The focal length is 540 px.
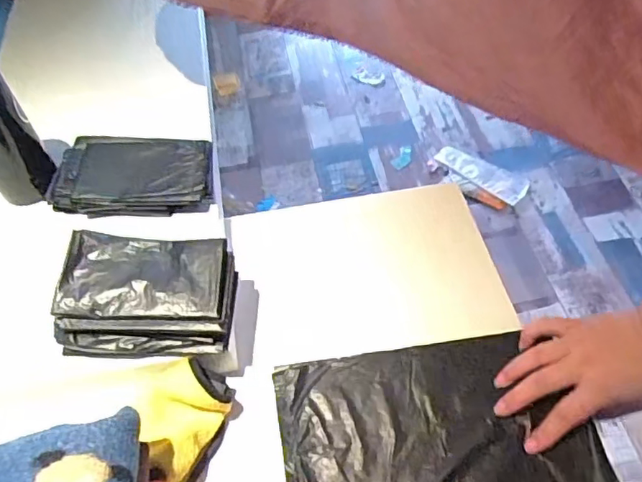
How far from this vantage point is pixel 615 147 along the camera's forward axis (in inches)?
28.67

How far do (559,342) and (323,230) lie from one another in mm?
312

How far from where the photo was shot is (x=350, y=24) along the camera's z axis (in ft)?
2.208

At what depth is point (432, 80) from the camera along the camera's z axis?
0.718 metres

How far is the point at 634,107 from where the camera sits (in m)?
0.714

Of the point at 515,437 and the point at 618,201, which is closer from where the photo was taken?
the point at 515,437

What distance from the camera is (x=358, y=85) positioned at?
180.8cm

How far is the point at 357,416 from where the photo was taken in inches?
20.22

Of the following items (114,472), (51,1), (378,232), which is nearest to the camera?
(114,472)

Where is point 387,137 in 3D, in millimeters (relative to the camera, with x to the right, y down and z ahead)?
(210, -330, 1711)

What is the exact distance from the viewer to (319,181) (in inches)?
60.53

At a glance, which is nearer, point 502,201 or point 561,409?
point 561,409

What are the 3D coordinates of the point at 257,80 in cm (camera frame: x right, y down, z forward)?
(-20.7, -52.0, 174.2)

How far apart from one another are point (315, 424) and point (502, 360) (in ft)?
0.638

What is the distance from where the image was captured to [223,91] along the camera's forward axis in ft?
5.540

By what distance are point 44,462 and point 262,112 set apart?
1418mm

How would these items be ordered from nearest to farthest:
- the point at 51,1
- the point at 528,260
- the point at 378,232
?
the point at 378,232, the point at 51,1, the point at 528,260

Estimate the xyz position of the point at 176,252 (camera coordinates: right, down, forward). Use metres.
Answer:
(-0.137, 0.011, 0.509)

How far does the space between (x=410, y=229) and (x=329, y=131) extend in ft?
3.328

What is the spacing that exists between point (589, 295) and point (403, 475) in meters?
1.100

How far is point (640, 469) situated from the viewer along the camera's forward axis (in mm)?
1106

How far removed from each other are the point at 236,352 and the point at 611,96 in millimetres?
574
